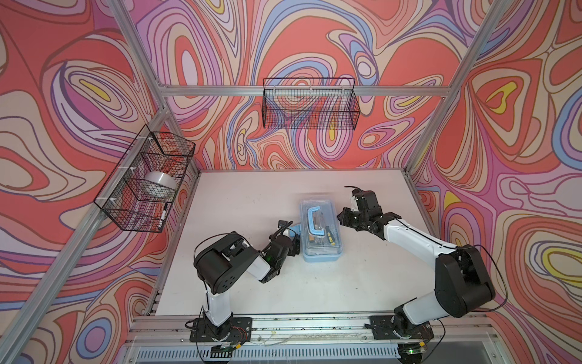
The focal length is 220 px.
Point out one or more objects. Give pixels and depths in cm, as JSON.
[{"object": "aluminium front rail", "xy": [312, 337], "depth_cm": 73.4}, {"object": "grey tape roll", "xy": [161, 184], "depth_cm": 72.6}]
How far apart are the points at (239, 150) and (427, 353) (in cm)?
112.5
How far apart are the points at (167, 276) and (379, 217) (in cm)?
82.1
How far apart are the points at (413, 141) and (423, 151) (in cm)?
7.2
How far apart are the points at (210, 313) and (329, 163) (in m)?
0.922
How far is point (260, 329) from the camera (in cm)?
75.7
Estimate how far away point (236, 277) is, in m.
0.521
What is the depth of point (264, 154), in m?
1.202
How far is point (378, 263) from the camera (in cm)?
90.4
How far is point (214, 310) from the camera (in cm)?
57.7
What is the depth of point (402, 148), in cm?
119.0
